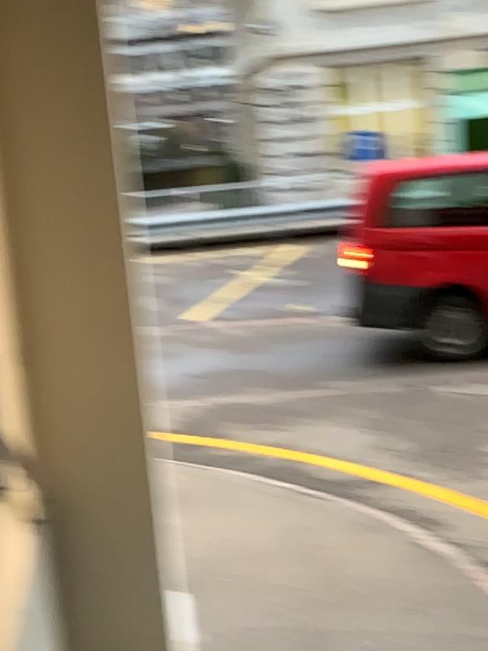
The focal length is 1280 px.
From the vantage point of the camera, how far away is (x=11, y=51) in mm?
4363

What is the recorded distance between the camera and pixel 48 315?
4520 mm

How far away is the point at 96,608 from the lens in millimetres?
4694

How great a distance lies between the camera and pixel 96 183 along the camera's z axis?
14.5ft

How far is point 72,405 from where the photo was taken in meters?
4.56
